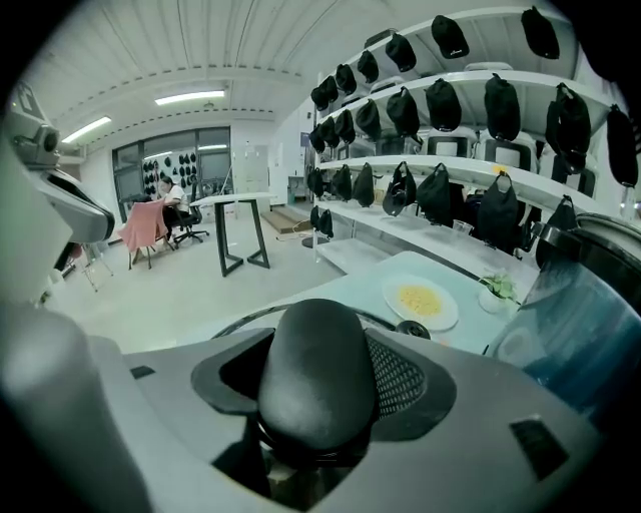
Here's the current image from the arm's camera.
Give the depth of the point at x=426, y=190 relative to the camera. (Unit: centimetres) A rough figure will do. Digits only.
52
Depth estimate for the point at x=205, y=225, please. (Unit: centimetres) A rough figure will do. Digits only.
302
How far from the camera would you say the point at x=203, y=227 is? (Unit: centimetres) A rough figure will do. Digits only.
291
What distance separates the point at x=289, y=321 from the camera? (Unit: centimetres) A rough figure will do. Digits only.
10
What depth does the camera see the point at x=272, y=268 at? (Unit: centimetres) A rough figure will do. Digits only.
159
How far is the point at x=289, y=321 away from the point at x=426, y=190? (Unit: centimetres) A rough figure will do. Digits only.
71
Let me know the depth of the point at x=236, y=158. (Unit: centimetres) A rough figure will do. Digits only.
311
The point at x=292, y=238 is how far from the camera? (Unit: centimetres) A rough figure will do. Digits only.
236
